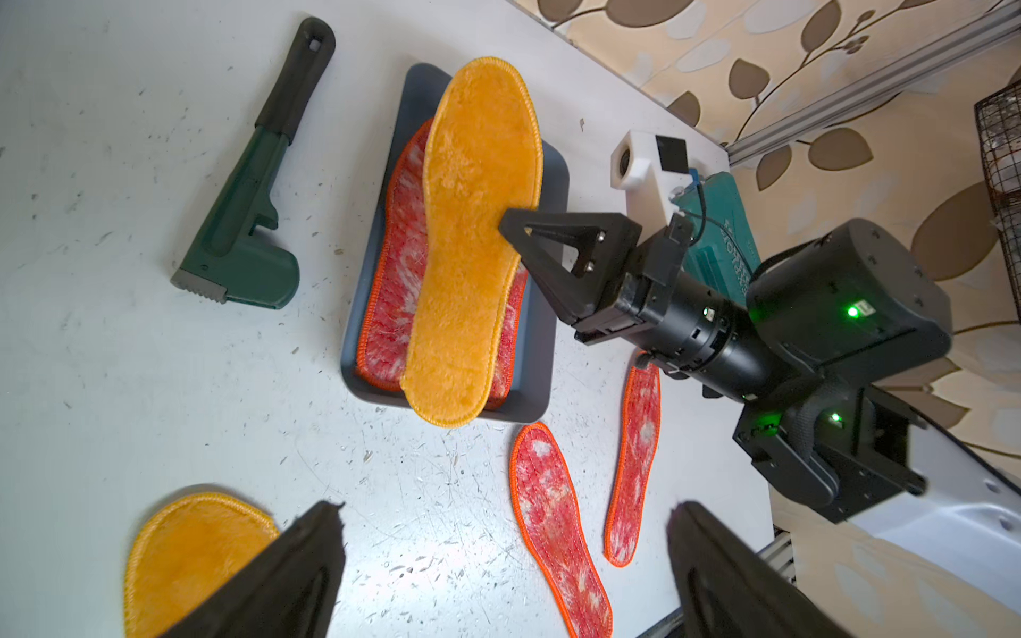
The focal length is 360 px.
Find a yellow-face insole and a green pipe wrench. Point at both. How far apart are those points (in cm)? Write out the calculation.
Yellow-face insole: pixel (484, 149), depth ≈ 23.8 cm
Green pipe wrench: pixel (232, 267), depth ≈ 22.6 cm
Gap in the image plane ≈ 17.6 cm
Depth gap = 23.8 - 22.6 = 1.2 cm
Total distance = √(gap in the image plane² + depth gap²) = √(17.6² + 1.2²) = 17.6 cm
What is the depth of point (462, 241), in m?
0.23
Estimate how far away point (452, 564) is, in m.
0.30
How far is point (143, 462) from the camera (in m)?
0.21
